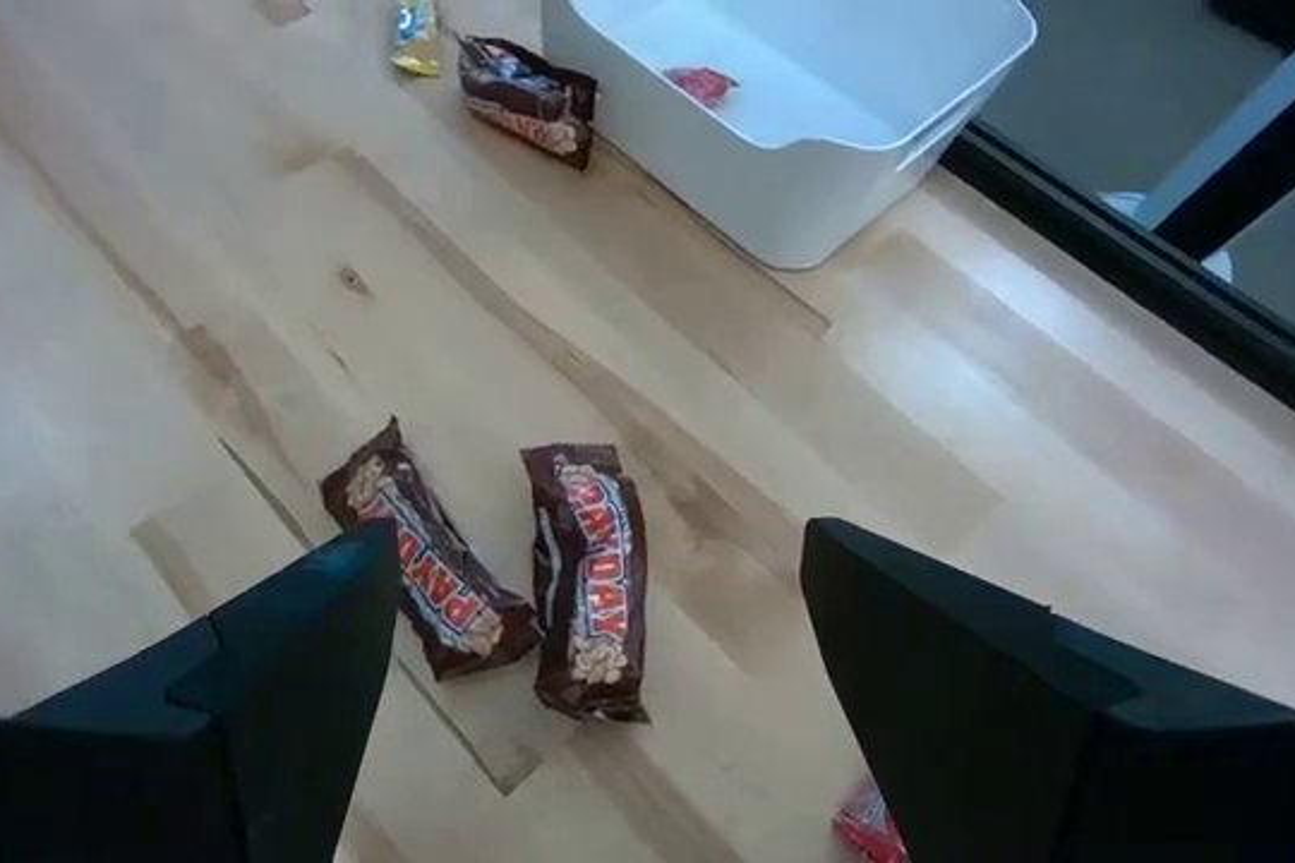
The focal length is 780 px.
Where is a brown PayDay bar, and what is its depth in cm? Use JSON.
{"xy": [473, 622], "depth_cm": 24.6}
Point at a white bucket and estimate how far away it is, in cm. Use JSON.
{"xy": [869, 75], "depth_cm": 39.2}
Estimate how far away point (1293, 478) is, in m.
0.321
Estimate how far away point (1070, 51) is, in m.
1.867
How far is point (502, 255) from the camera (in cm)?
34.7
